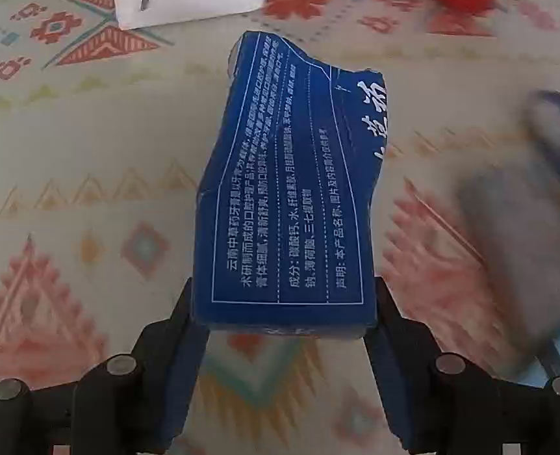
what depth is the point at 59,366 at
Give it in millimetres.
142 mm or so.
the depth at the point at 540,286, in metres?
It's roughly 0.158 m from the lens.
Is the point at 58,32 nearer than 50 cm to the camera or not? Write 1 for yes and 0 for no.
1
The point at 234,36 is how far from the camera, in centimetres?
That's 22.0 cm.
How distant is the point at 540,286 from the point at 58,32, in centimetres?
Estimated: 31.7 cm.
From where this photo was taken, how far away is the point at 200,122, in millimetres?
Approximately 194 mm.
